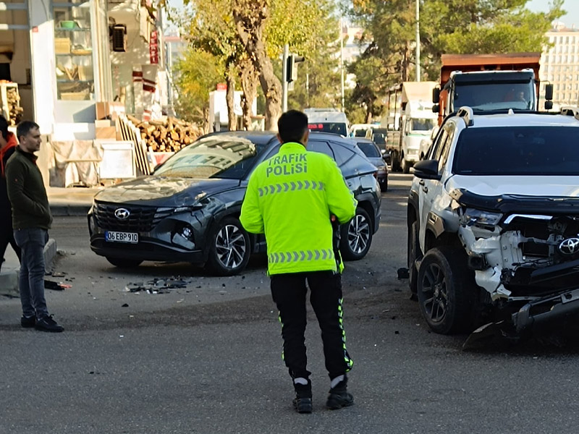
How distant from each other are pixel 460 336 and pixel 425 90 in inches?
1321

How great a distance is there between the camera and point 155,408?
19.5ft

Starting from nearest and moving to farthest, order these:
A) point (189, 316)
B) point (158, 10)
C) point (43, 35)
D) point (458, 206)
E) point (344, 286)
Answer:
point (458, 206) < point (189, 316) < point (344, 286) < point (43, 35) < point (158, 10)

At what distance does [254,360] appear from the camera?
7.20 metres

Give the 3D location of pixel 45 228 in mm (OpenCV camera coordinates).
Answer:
(-2147, 99, 8336)

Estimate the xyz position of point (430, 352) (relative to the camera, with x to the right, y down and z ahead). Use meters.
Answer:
(1.11, 1.06, 7.39)

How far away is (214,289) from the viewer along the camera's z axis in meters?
10.5

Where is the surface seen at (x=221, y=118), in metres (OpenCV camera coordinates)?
(-3.10, -4.45, 42.91)

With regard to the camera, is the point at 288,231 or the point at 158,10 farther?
the point at 158,10

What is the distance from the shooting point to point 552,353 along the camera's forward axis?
7293mm

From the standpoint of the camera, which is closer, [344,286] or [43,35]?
[344,286]

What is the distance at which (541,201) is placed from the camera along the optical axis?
7.19 metres

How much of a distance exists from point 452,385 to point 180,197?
540 cm

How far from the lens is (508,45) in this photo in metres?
55.8

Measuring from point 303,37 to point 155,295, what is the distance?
27.2 metres

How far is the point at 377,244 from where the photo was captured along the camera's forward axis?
14.6 metres

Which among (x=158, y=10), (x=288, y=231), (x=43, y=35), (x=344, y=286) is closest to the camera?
(x=288, y=231)

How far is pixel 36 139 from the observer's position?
817cm

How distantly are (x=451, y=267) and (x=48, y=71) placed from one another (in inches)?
723

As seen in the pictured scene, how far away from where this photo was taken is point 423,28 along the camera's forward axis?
6134cm

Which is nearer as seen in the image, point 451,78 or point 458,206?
point 458,206

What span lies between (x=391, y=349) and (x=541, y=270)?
4.44ft

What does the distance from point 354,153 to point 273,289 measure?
7784mm
